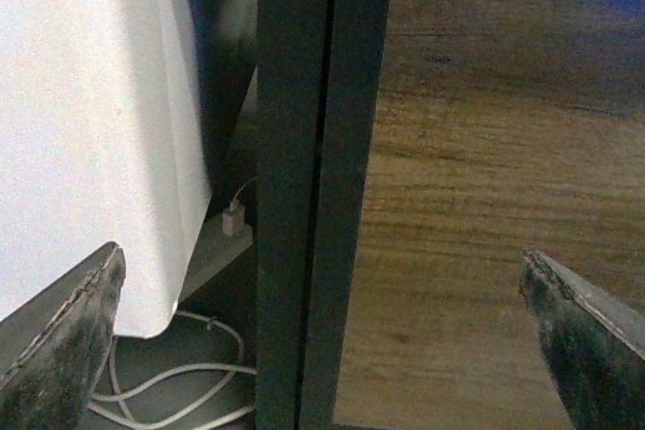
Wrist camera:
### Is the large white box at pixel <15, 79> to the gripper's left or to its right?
Left

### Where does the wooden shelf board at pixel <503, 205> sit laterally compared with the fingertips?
Right by 14.7 cm

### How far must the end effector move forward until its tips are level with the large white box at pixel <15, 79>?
15.3 cm

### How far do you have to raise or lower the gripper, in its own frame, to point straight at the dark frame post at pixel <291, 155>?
Down by 8.4 cm

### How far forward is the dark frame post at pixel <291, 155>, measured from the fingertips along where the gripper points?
19.2 cm

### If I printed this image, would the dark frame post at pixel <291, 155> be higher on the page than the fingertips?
Yes

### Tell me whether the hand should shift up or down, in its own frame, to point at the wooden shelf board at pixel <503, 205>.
Down

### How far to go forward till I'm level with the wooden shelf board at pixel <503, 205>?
19.9 cm

